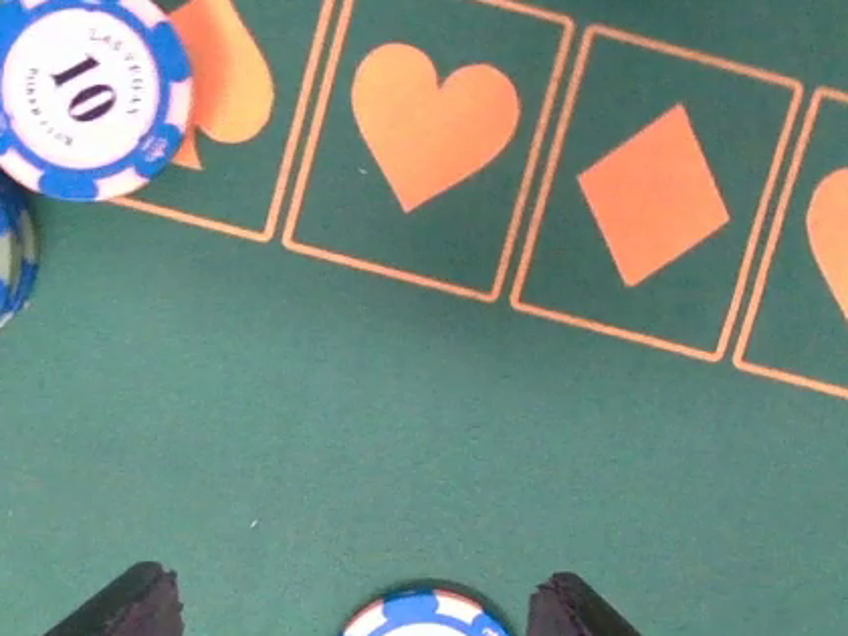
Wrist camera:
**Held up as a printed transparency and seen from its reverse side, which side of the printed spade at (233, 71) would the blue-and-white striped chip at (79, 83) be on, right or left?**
right

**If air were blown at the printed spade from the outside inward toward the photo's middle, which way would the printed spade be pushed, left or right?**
right

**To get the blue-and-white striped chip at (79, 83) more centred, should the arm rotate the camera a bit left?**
yes

